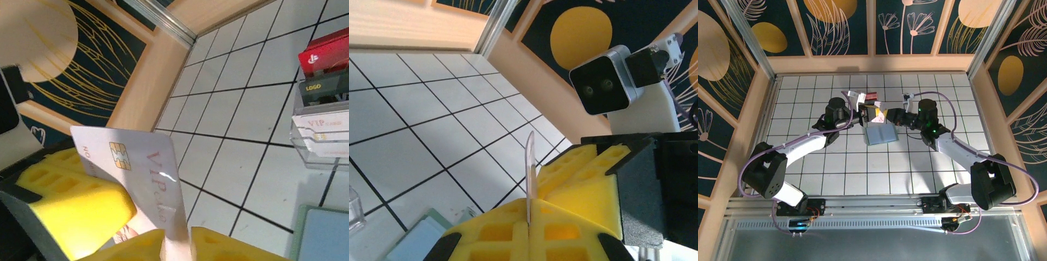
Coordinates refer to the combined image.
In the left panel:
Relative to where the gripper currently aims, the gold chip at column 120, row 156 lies 0.02 meters left and 0.03 meters up.
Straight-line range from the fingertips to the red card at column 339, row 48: 0.26 meters.
